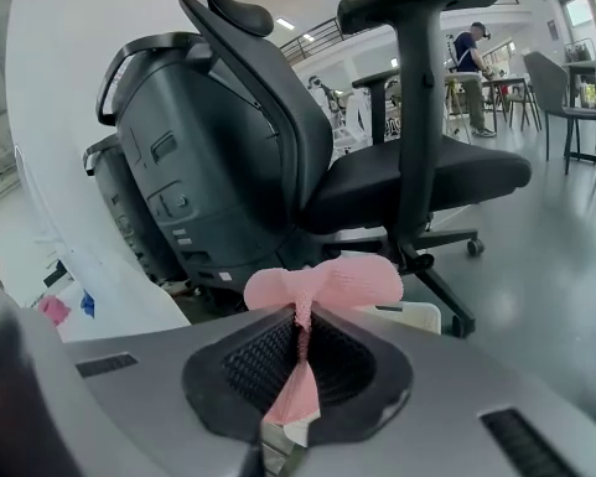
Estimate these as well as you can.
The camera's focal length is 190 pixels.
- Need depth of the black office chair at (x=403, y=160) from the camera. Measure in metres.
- 0.227 metres, roughly.
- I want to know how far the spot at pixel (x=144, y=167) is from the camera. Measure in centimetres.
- Roughly 51.0 centimetres from the viewpoint.
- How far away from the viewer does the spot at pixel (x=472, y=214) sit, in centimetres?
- 73.6 centimetres.
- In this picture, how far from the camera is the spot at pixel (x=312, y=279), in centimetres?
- It's about 11.8 centimetres away.
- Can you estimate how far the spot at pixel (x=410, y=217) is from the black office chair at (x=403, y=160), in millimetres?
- I'd say 93 millimetres.
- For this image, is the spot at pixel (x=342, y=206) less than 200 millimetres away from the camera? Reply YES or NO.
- NO.
